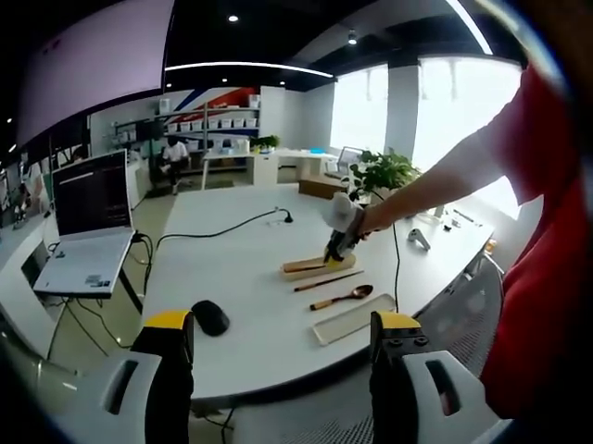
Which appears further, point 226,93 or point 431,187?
point 226,93

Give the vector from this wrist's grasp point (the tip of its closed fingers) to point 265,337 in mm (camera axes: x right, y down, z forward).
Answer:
(-53, 183, 234)

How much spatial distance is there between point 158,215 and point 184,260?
2.928 metres

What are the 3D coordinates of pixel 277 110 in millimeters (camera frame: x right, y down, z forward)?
(-420, -3322, 4988)

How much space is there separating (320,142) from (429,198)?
5.066 meters

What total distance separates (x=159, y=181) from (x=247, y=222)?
4.273 m

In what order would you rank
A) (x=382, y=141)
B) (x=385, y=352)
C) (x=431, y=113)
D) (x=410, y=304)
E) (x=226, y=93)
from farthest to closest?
(x=226, y=93) → (x=382, y=141) → (x=431, y=113) → (x=410, y=304) → (x=385, y=352)

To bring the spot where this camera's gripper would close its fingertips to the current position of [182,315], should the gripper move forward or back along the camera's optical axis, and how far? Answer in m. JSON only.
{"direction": "back", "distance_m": 0.034}

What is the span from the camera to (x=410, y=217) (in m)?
1.018

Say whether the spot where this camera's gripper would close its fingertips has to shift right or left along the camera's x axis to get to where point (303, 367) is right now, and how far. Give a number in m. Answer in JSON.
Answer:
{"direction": "right", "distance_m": 0.024}

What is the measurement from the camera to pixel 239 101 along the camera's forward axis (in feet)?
15.165

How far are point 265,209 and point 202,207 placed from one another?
13.14 inches

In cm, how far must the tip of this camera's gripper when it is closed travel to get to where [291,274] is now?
41.5

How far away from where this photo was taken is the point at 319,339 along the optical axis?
358mm

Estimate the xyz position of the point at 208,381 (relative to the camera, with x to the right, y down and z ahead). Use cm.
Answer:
(-15.0, 28.3, 24.6)

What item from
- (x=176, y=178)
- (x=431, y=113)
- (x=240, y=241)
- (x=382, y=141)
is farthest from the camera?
(x=176, y=178)

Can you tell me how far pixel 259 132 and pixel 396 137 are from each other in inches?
148.67

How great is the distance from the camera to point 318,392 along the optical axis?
0.263m

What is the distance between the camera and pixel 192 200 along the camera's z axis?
3.377 feet

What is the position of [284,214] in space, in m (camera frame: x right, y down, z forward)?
(-0.034, -0.052, 0.931)

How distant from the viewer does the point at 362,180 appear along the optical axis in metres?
1.182

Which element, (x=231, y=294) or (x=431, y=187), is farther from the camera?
(x=231, y=294)

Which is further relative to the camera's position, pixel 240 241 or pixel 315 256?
pixel 240 241

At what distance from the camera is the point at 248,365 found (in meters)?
0.293

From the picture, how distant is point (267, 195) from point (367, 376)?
103.8 centimetres

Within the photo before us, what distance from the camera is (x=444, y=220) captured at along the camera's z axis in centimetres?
103.7

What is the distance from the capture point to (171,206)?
10.228 ft
